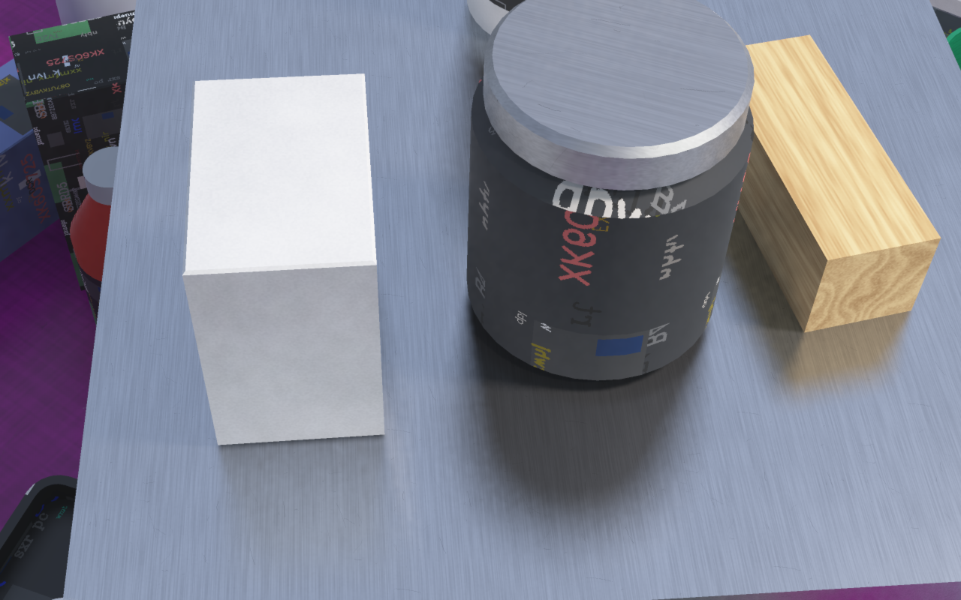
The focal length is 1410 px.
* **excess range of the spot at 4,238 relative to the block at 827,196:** 44.4 centimeters.
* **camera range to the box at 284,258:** 34.4 centimeters.
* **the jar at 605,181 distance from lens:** 35.0 centimeters.
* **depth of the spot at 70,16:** 94.5 centimeters.
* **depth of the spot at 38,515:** 75.5 centimeters.
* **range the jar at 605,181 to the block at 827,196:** 10.1 centimeters.
